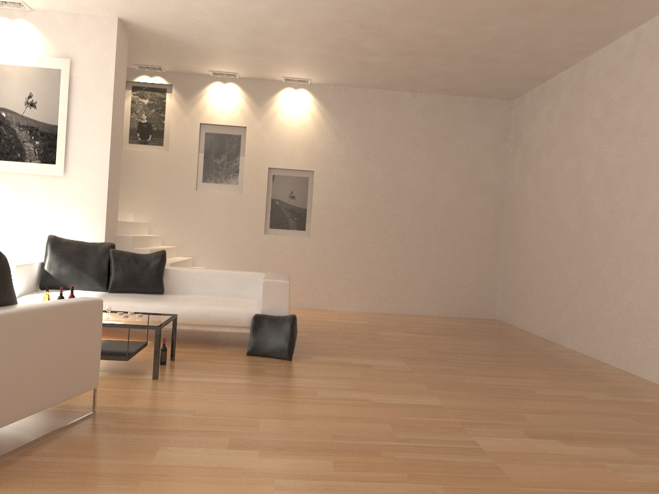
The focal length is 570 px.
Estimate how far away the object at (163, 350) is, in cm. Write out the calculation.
Edge pixels: (164, 338), (162, 365)
Real size ~ 24.1 cm
Size in the image = sqrt((164 - 162)**2 + (365 - 338)**2) = 27 px
Depth = focal length * real size / size in the image = 570 * 24.1 / 27 = 508.8 cm
